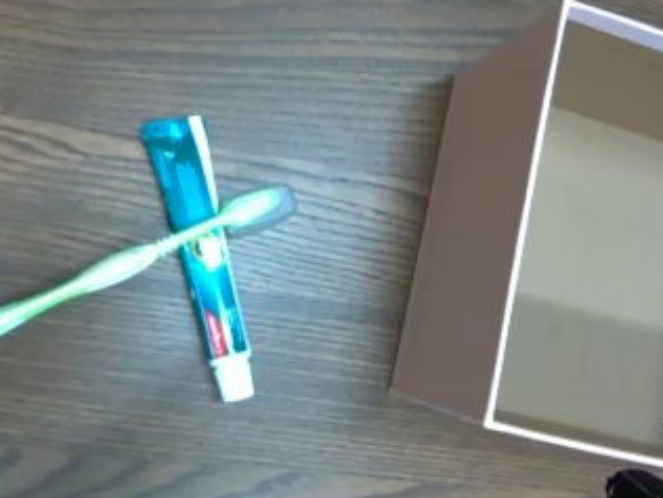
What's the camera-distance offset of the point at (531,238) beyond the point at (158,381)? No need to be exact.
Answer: 7 cm
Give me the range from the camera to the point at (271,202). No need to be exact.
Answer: 34 cm
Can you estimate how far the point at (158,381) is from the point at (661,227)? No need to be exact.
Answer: 31 cm
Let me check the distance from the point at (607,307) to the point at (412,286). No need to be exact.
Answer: 12 cm
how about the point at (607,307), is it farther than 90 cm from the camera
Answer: no
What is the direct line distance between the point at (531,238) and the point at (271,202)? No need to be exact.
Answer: 16 cm
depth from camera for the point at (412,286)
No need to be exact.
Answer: 38 cm
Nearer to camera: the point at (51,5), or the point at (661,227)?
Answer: the point at (51,5)
